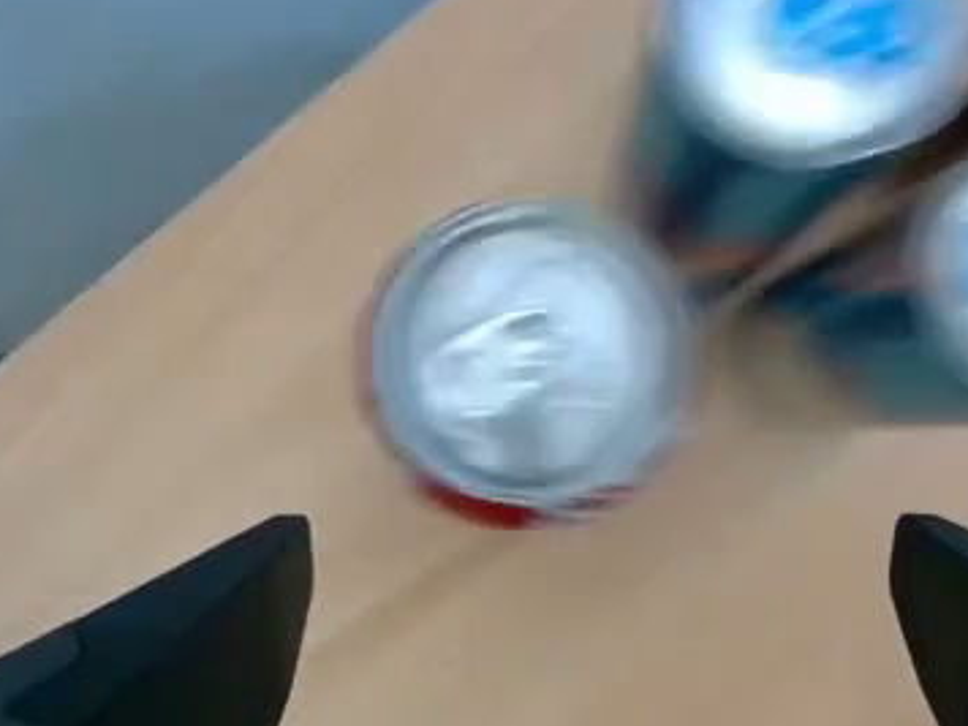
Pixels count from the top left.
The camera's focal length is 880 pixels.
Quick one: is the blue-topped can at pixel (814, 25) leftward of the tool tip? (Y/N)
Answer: N.
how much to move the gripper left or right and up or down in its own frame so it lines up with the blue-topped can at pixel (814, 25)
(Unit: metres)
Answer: 0.039 metres right; 0.064 metres up.
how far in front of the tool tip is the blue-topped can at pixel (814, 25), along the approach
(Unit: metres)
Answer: 0.058 metres.
